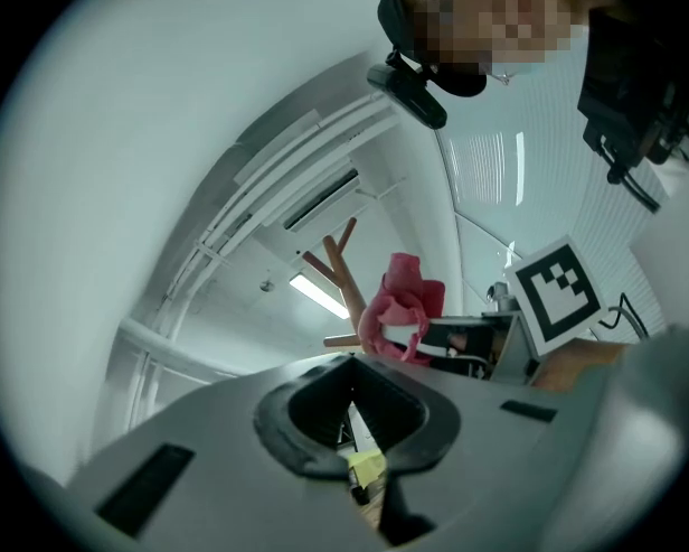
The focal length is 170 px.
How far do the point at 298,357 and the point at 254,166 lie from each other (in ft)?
10.708

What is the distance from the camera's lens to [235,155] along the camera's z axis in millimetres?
1236

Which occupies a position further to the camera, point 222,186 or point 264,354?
point 264,354

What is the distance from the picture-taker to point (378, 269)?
120.61 inches

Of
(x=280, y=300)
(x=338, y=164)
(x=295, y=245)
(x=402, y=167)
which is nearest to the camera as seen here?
(x=338, y=164)

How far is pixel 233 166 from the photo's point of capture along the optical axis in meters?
1.311

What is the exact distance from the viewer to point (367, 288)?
10.848 feet

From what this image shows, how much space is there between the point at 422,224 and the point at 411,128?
145.7 centimetres

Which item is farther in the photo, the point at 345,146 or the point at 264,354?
the point at 264,354

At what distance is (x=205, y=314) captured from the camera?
2.039m

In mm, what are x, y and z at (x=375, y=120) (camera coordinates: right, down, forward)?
(251, -1352, 1142)

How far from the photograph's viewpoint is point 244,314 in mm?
2677

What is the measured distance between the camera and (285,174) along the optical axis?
4.114 feet

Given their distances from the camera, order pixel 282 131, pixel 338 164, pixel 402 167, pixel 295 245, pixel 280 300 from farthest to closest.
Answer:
pixel 280 300
pixel 295 245
pixel 402 167
pixel 338 164
pixel 282 131

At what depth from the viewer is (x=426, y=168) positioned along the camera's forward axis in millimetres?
1312

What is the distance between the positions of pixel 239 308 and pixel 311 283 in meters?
1.548

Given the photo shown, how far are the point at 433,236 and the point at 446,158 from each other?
132.8cm

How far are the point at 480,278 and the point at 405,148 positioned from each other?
1.694 metres

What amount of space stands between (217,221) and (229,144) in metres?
0.656

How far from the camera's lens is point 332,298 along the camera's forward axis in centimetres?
242.3

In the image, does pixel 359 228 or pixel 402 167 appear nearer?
pixel 402 167

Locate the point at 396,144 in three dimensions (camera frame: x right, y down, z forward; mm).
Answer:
(519, -1346, 1428)

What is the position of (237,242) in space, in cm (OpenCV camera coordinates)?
(-104.1, -32.4, 149.2)
